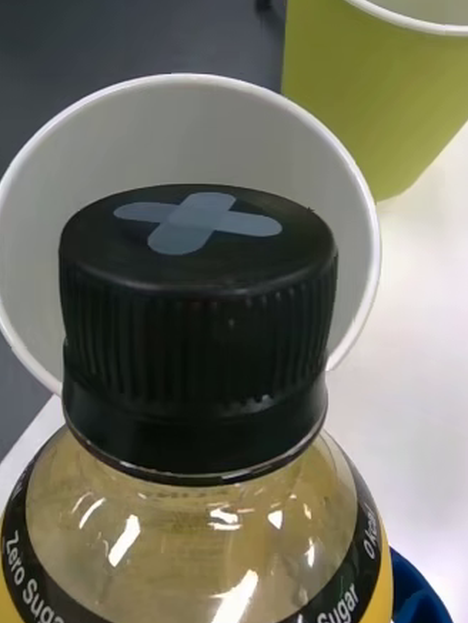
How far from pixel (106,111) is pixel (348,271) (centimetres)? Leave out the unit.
16.8
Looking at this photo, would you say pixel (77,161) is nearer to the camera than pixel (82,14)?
yes
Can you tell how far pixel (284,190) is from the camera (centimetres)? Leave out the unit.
37.5
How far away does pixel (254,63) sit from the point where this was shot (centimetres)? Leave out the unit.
64.9
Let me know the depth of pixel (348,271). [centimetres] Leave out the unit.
32.1
